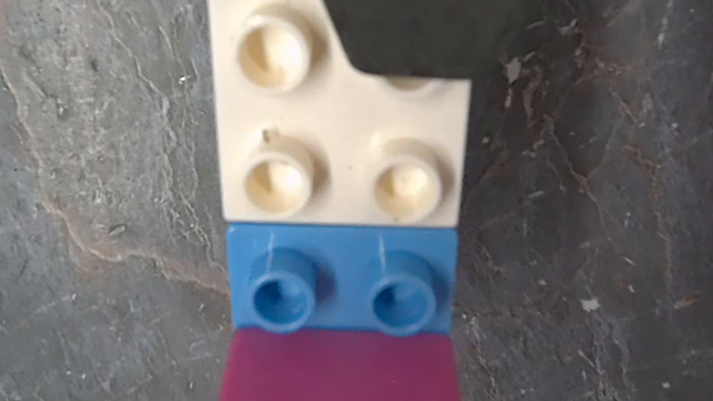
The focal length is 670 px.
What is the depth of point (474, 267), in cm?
17.5
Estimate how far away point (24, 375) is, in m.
0.19
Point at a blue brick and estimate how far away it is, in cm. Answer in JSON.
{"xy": [312, 277], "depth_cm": 9.2}
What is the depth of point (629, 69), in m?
0.16
